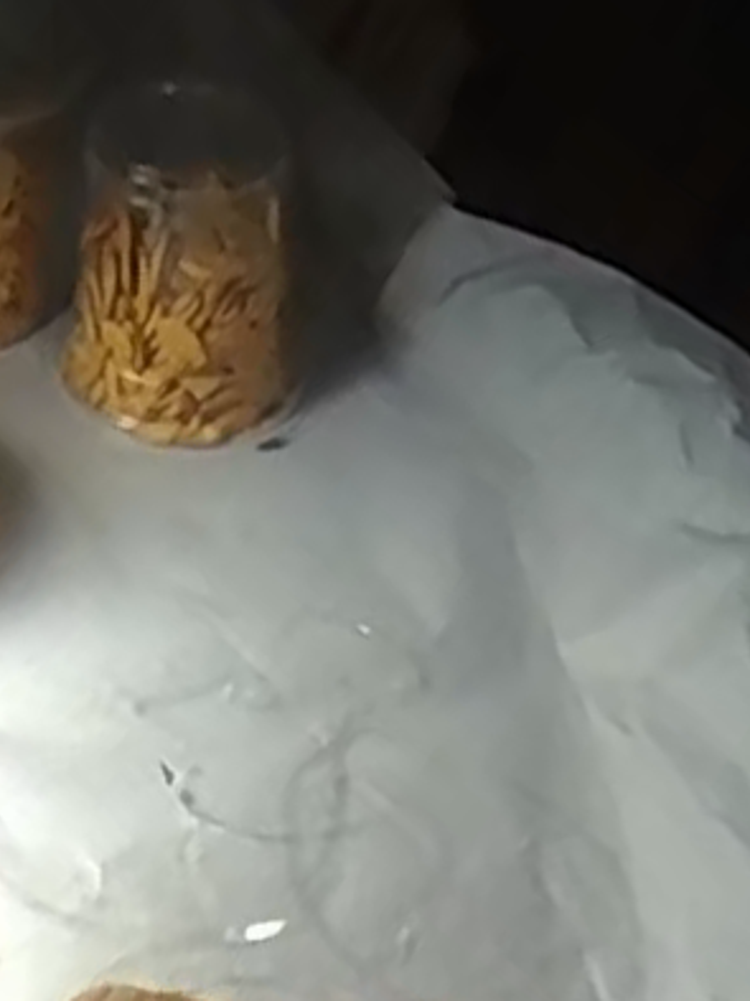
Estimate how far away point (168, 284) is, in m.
0.44
